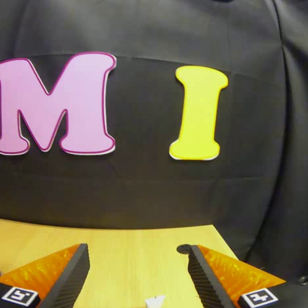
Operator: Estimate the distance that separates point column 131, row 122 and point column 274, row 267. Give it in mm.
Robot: 912 millimetres
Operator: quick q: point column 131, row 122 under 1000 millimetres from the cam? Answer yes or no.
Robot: yes
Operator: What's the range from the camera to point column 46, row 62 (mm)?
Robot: Roughly 467 millimetres from the viewpoint.
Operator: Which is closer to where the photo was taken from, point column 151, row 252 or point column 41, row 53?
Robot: The nearer one is point column 41, row 53.
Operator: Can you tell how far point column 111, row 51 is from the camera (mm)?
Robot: 504 millimetres from the camera.
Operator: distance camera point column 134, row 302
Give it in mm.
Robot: Depth: 353 millimetres.
